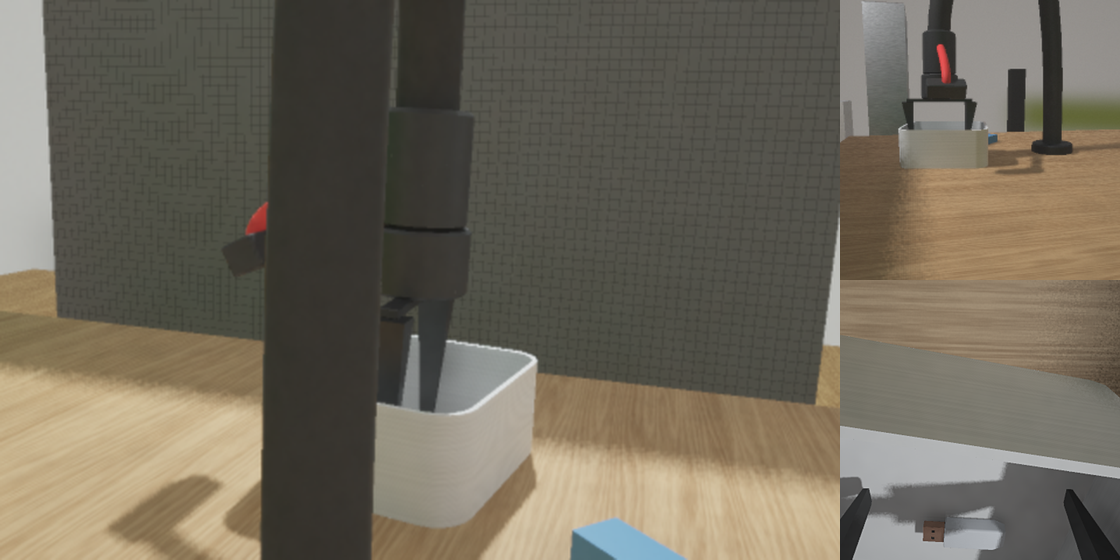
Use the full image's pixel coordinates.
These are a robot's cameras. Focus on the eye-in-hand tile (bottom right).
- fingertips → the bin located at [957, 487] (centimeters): 1
